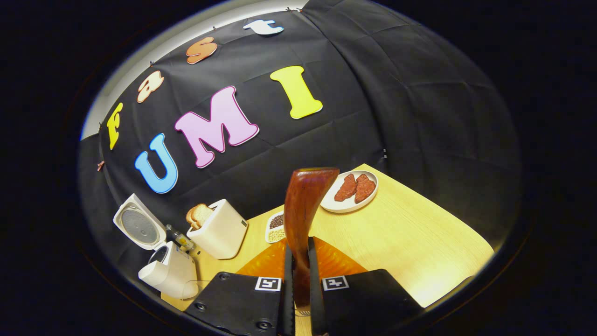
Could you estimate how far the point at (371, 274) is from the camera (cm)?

6.2

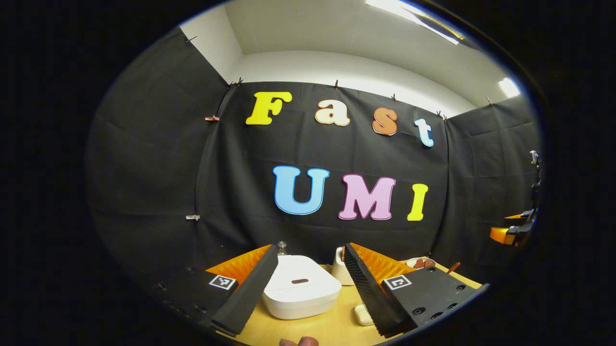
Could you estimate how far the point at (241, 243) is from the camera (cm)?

84.2

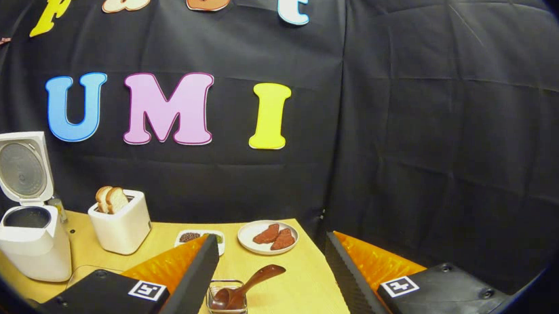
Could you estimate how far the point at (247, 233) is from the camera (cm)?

68.4

